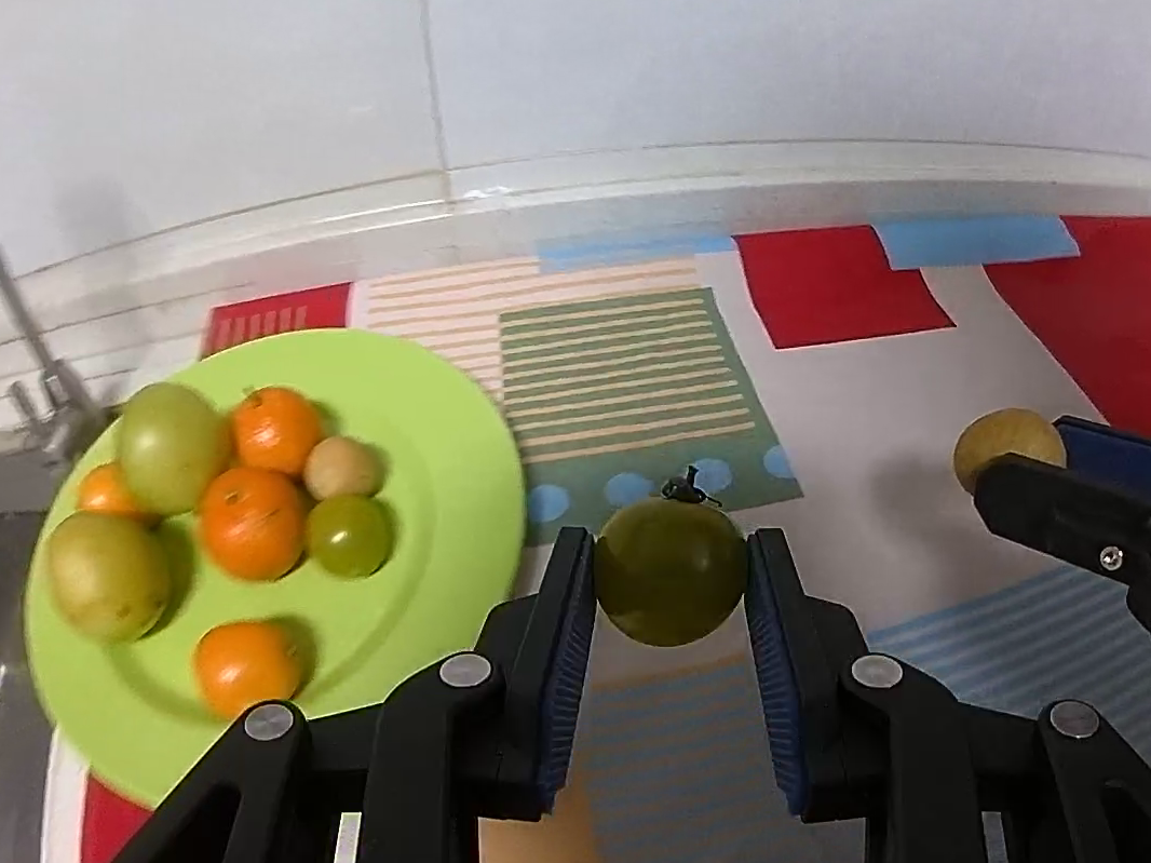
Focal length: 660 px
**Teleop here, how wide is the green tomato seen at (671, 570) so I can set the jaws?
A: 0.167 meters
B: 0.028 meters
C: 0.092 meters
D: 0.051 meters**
B

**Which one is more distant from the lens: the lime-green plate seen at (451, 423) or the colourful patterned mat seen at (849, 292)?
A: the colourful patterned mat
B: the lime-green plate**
A

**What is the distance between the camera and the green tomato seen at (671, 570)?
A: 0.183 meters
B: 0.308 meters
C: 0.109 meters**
C

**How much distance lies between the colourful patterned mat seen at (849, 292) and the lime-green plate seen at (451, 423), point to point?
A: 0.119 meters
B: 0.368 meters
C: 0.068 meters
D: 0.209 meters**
D

